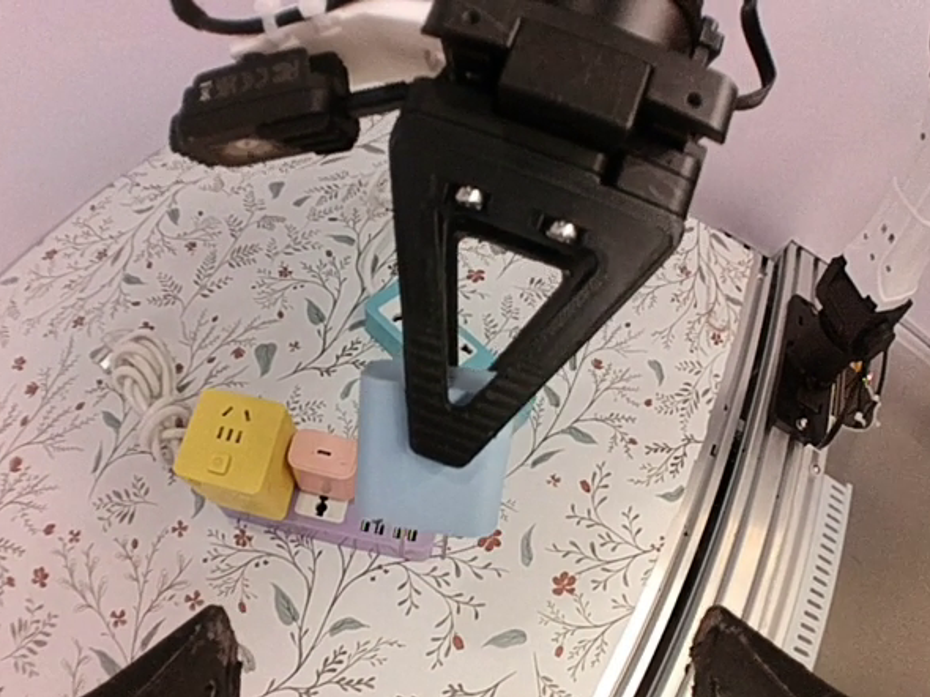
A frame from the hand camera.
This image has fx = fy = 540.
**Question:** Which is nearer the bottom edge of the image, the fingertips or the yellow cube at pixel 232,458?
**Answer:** the fingertips

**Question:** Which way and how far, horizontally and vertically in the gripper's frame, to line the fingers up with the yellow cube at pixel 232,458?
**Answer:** left by 133 mm, then down by 80 mm

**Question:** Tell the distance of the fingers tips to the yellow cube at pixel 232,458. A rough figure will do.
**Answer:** approx 235 mm

